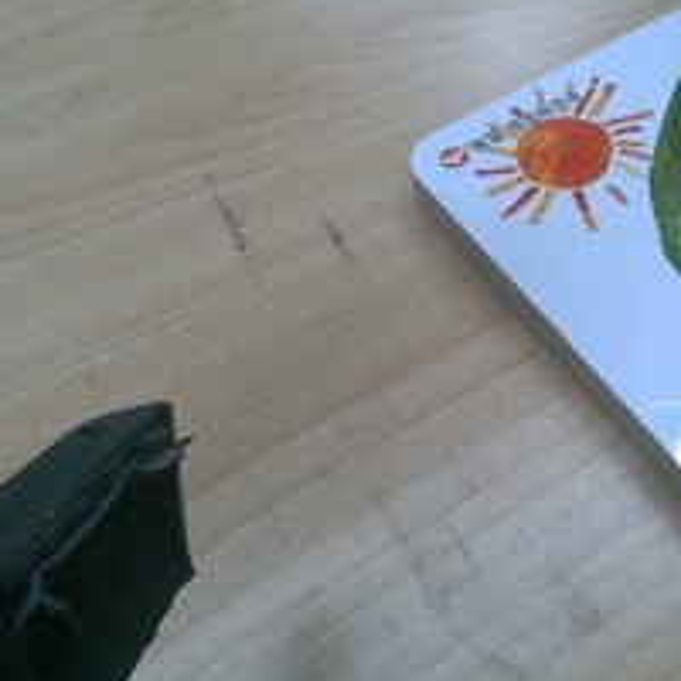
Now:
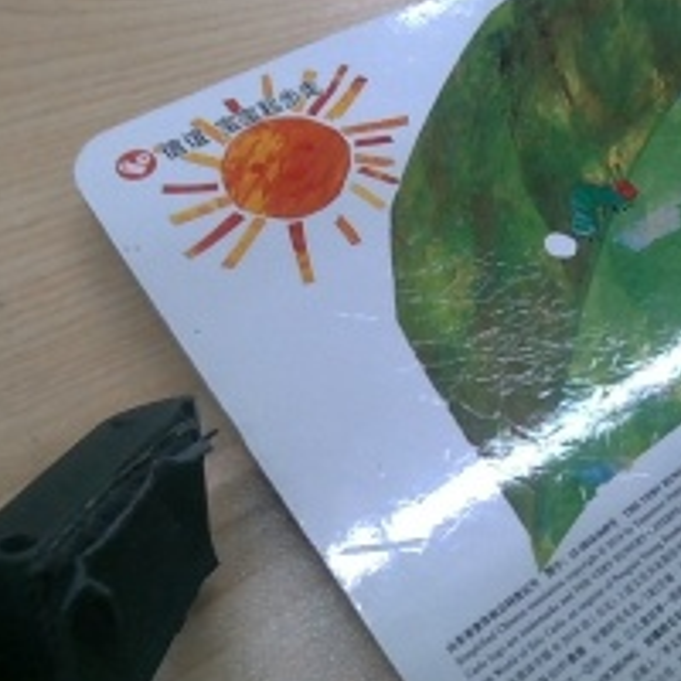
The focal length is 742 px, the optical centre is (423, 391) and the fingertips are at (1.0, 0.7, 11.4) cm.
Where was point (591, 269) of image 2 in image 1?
out of view
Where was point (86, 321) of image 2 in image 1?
[422, 271]
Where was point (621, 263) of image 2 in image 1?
out of view
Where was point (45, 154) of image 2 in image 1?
[373, 159]
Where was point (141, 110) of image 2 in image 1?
[450, 120]
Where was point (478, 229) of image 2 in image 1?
out of view
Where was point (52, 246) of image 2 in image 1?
[389, 221]
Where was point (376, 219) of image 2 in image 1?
[638, 185]
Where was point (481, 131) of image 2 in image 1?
out of view
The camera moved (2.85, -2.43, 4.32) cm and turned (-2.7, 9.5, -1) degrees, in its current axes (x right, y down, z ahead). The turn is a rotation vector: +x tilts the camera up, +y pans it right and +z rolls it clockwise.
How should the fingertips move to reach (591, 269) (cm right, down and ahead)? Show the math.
In image 1: out of view, so can't triangulate
Depth: about 12.1 cm
Right of the camera = (x - centre x) * depth / focal length = (591 - 423) * 12.1 / 742 = 2.7 cm
Down from the camera = (y - centre y) * depth / focal length = (269 - 391) * 12.1 / 742 = -2.0 cm
Offset = (right, down, depth) - fingertips = (2.7, -2.0, 12.1) - (1.0, 0.7, 11.4) = (1.7, -2.7, 0.7) cm
Between the fingers? no
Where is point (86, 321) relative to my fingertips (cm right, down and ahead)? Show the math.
In image 1: (422, 271)
Lens distortion: small
Without the rotation = (422, 271) rotated by (2.7, -9.5, 1) degrees = (300, 232)
Parallax in x = 300 - 86 = 214 px
Pixels from centre = 300 - 423 = -123 px
Depth = (focal length * move right - pixels from centre * move ahead) / parallax = (742 * 2.85 - (-123) * 4.32) / 214 = (2114.7 - (-531.36)) / 214 = 2646.06 / 214 = 12.4 cm
Right of the camera = (x - centre x) * depth / focal length = (86 - 423) * 12.4 / 742 = -5.6 cm
Down from the camera = (y - centre y) * depth / focal length = (321 - 391) * 12.4 / 742 = -1.2 cm
Offset = (right, down, depth) - fingertips = (-5.6, -1.2, 12.4) - (1.0, 0.7, 11.4) = (-6.6, -1.9, 1.0) cm
Between the fingers? no
